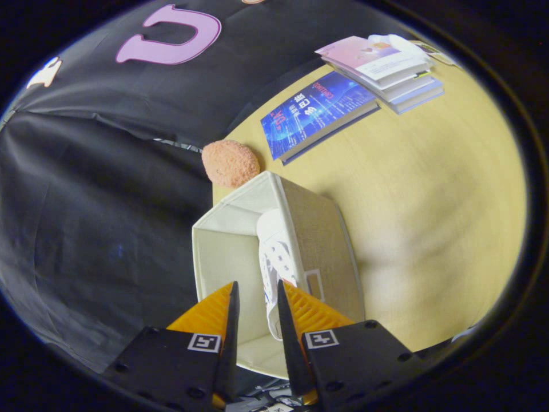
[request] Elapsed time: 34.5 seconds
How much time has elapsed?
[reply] 34.5 seconds
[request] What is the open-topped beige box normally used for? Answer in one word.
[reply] Storage
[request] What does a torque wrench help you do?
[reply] It helps you tighten a bolt or nut to a specific torque.
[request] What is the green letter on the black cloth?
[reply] The letter is purple, not green.
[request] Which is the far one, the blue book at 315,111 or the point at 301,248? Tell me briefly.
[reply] The blue book at 315,111.
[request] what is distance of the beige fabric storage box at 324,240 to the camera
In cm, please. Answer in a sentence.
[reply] The depth is 20.9 centimetres.
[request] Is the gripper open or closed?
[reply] The gripper is open, with a gap between its two fingers.
